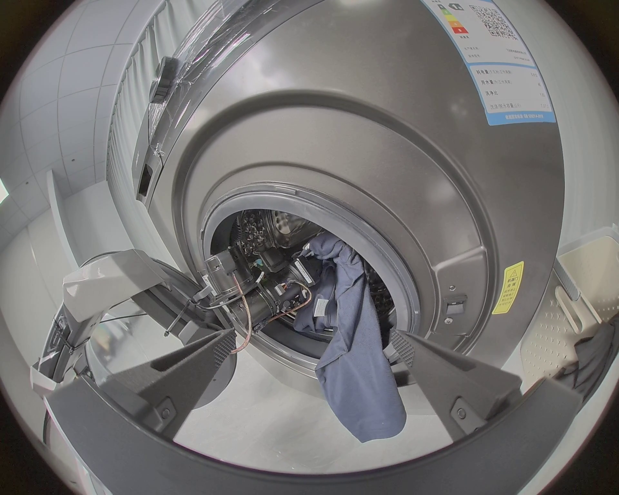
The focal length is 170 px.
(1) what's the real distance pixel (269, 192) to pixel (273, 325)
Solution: In the real scene, pixel (269, 192) and pixel (273, 325) are separated by 30.3 cm, point to point.
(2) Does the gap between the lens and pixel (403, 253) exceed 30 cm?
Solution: No.
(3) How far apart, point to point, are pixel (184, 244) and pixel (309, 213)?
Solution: Measured point to point, pixel (184, 244) and pixel (309, 213) are 27.2 cm apart.
